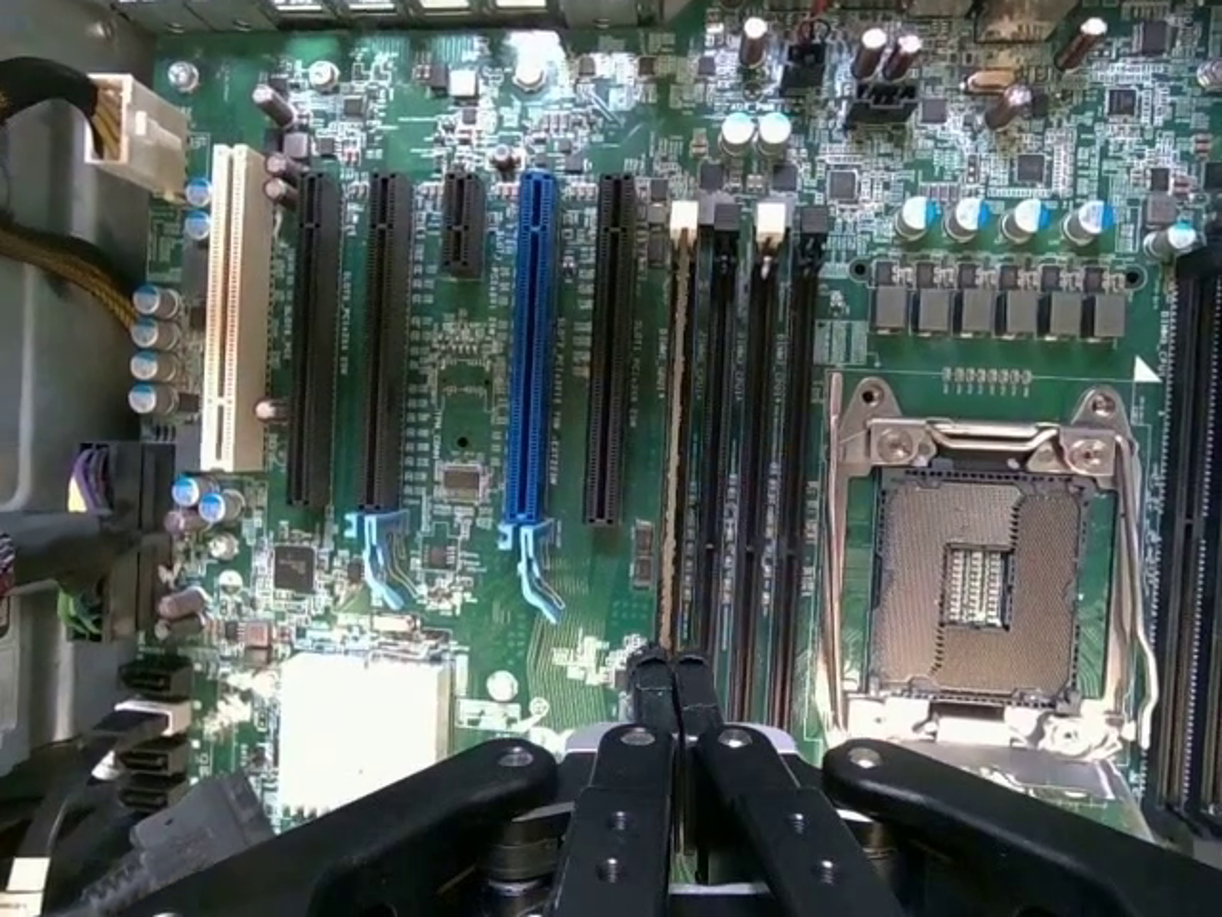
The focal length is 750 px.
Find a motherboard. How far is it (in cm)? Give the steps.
Location: (736, 333)
Opposite edges: (136, 409), (1167, 416)
Apparent size = sqrt((1167 - 136)^2 + (416 - 409)^2) = 1031 px
Physical size ≈ 26.9 cm
Depth = focal length * physical size / apparent size = 750 * 26.9 / 1031 = 19.6 cm
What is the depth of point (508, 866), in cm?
9.6
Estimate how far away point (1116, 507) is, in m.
0.184
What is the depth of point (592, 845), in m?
0.080
